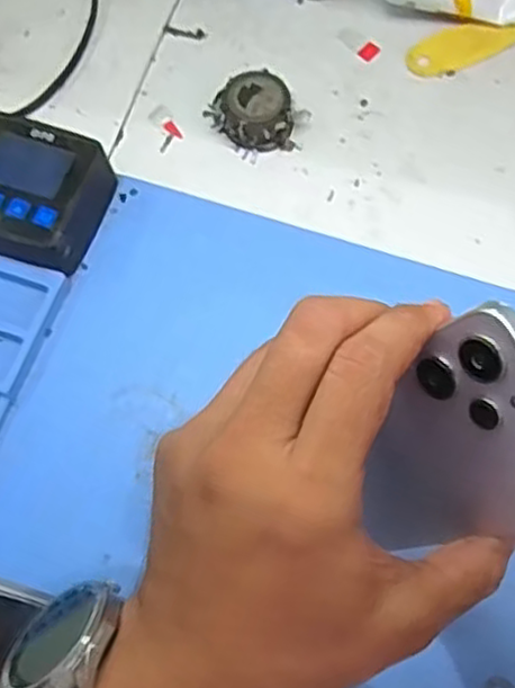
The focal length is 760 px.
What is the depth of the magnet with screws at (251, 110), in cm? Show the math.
Opposite edges: (210, 109), (292, 109)
Actual span ≈ 4.7 cm
Span in the image = 292 - 210 = 82 px
Depth = focal length · actual span / span in the image = 760 · 4.7 / 82 = 43.6 cm
